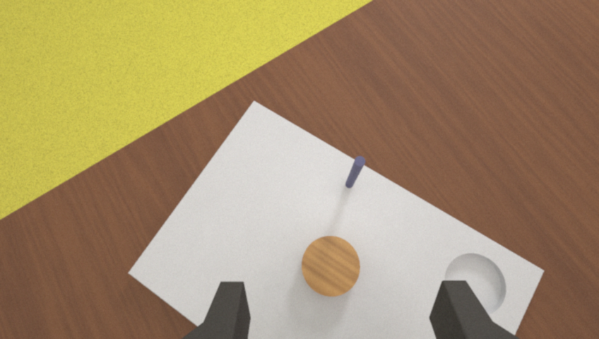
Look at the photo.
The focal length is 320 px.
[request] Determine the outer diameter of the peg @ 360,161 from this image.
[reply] 0.5 cm
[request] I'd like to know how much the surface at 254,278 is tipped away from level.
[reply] 0 degrees
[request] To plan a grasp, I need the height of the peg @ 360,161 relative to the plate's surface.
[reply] 5.3 cm
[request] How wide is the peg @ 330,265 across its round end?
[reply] 3.4 cm
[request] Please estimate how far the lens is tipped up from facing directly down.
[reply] 15 degrees
